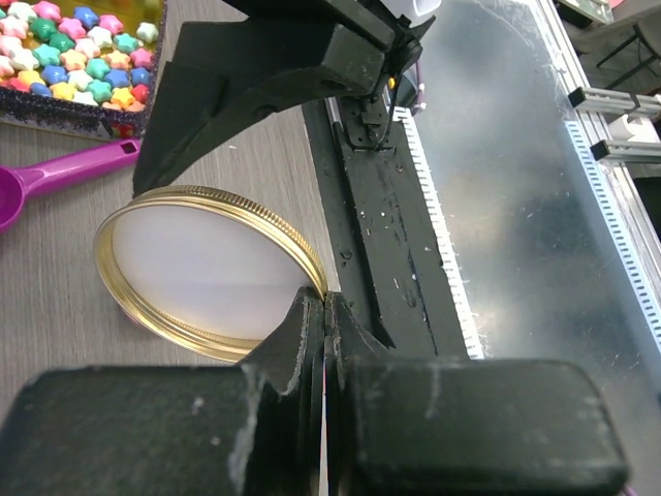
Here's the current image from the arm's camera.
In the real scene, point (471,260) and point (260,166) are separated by 30 centimeters, point to point.
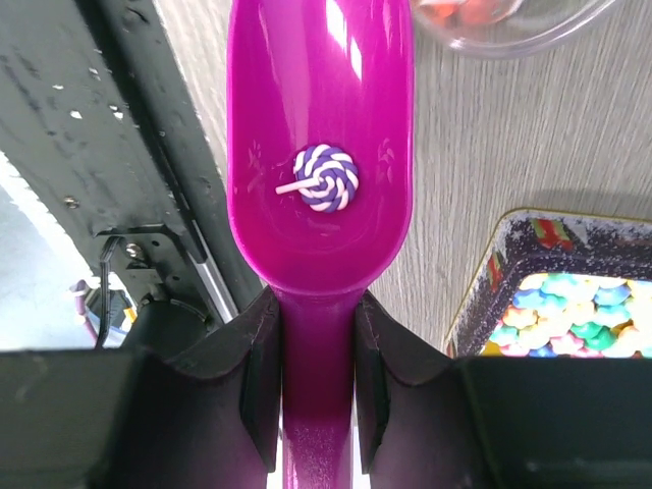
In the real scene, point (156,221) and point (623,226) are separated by 32 centimeters, point to point.
